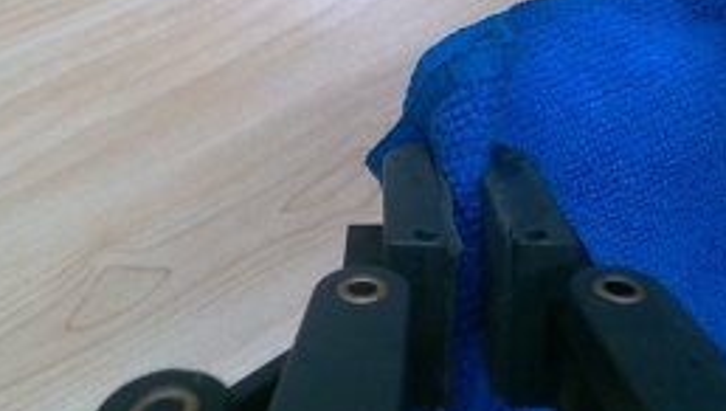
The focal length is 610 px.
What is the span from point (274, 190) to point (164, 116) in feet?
0.164

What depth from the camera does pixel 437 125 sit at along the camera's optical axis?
0.316ft

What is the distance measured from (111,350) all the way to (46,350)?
0.018 meters

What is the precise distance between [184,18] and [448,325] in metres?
0.198

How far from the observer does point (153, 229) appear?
0.634ft

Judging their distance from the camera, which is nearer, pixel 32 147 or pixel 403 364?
pixel 403 364

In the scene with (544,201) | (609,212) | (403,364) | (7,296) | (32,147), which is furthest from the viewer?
(32,147)

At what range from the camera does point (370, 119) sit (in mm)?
213

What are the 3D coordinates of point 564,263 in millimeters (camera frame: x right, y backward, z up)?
(24, -74, -7)

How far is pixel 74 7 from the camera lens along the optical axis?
0.238m

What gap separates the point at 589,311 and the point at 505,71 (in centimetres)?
4.7

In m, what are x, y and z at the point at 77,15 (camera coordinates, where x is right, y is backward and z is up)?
(-0.111, -0.236, 0.074)

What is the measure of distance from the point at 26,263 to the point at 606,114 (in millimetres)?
169

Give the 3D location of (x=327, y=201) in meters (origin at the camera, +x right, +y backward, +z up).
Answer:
(-0.011, -0.198, 0.002)

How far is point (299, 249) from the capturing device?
19.0 centimetres

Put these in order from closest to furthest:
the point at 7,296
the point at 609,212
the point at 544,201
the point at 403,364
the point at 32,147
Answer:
the point at 403,364 → the point at 544,201 → the point at 609,212 → the point at 7,296 → the point at 32,147

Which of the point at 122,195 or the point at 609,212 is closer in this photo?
the point at 609,212

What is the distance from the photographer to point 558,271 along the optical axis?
0.074 m

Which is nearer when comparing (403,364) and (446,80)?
(403,364)

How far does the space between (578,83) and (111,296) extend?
0.473 feet

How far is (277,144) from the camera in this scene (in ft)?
0.683

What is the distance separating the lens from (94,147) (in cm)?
20.7

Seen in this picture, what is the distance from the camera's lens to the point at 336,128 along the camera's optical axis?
0.212 meters
